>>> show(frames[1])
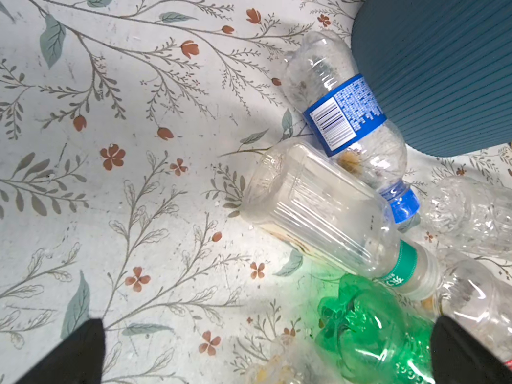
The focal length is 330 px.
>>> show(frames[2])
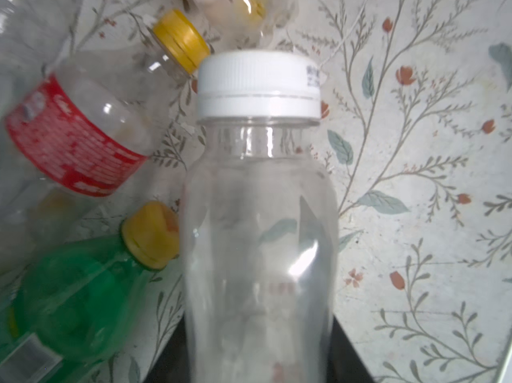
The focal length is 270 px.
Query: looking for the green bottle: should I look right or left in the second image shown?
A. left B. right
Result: A. left
